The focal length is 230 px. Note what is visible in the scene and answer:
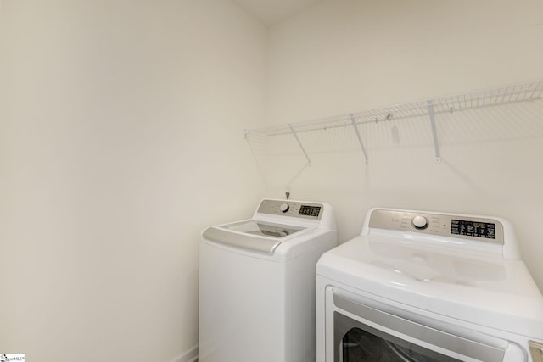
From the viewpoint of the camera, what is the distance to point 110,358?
120cm

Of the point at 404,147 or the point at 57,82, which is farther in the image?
the point at 404,147

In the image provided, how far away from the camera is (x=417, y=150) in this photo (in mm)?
1451

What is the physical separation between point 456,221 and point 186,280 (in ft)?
5.37

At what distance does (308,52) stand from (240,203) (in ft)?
4.66

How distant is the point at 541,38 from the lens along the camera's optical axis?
113 cm

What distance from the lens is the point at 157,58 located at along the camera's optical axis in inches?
54.5

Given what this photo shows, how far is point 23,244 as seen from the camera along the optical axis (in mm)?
959

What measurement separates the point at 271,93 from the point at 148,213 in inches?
60.0

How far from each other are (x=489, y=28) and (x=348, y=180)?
113cm

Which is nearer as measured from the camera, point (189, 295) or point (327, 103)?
point (189, 295)

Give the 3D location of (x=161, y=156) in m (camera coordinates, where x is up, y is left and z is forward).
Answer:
(0.15, 0.68, 1.41)

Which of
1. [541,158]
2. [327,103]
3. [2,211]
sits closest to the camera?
[2,211]

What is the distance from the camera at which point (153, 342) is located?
1.37 metres

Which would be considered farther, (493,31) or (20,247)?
(493,31)

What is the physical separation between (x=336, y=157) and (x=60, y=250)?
5.65 feet

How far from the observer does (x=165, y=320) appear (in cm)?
143

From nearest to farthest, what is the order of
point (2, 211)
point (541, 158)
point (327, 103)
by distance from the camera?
1. point (2, 211)
2. point (541, 158)
3. point (327, 103)

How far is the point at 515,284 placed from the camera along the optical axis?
0.77 metres

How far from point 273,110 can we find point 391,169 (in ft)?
3.85

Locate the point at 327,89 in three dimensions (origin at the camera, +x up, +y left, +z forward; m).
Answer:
(0.74, -0.46, 1.85)

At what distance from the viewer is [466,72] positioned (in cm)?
130

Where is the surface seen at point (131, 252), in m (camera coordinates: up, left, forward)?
(-0.40, 0.79, 1.28)
